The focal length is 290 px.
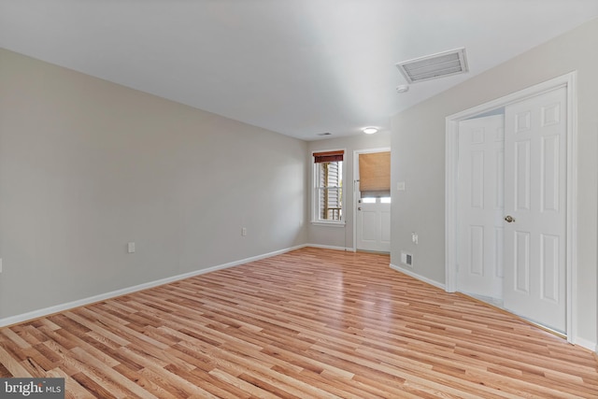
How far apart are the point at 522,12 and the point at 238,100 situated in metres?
3.13

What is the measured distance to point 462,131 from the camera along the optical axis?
3.59 m

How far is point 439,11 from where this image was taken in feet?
6.97

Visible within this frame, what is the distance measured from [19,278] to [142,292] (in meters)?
1.20

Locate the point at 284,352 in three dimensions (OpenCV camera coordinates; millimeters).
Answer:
(-109, 1149, 2193)

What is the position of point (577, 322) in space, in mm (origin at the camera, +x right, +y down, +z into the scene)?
(2220, 982, 2328)

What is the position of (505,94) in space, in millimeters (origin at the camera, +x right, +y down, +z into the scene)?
(2071, -1052, 2939)

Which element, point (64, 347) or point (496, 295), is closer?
point (64, 347)

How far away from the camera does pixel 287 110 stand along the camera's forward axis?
4.54 meters

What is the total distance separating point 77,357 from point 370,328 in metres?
2.30

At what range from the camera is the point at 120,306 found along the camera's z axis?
3166 millimetres

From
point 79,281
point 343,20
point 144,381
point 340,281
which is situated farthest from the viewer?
point 340,281

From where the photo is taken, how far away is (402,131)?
462cm

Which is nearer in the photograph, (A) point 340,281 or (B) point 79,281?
(B) point 79,281

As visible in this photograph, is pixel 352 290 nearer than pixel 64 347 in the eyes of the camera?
No

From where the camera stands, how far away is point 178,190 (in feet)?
13.8

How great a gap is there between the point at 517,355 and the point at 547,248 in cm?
105

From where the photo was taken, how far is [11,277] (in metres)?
2.71

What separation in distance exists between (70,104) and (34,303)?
2.04 metres

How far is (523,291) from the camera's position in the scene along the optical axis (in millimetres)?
2842

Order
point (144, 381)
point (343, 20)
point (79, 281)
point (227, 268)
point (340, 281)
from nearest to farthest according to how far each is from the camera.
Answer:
1. point (144, 381)
2. point (343, 20)
3. point (79, 281)
4. point (340, 281)
5. point (227, 268)

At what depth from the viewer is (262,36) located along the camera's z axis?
8.00ft

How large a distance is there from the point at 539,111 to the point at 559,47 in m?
0.53
